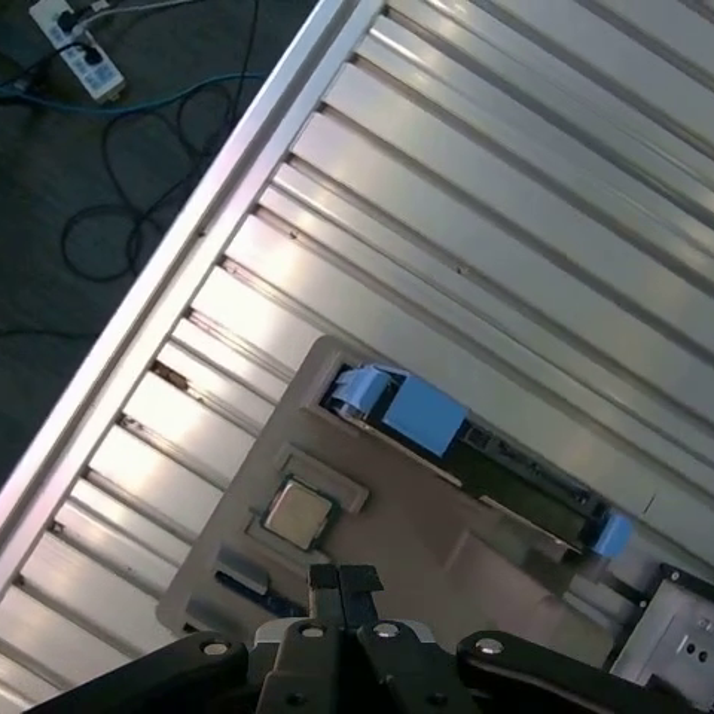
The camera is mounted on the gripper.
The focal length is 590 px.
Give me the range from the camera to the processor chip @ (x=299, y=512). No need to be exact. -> About 35 cm.
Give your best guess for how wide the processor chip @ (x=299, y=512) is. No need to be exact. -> About 3 cm.
